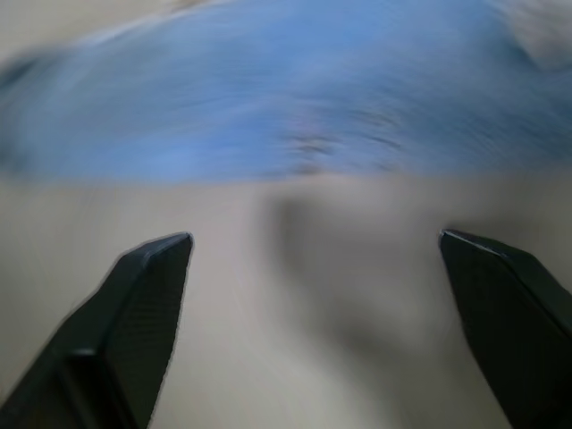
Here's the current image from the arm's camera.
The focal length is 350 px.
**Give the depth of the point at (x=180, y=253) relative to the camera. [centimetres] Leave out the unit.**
9.2

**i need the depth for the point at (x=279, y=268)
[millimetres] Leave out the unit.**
128

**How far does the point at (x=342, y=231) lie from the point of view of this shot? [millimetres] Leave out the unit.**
120

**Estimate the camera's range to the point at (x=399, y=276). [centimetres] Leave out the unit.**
10.6

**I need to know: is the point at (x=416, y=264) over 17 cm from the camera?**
No

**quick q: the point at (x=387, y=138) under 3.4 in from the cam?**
No

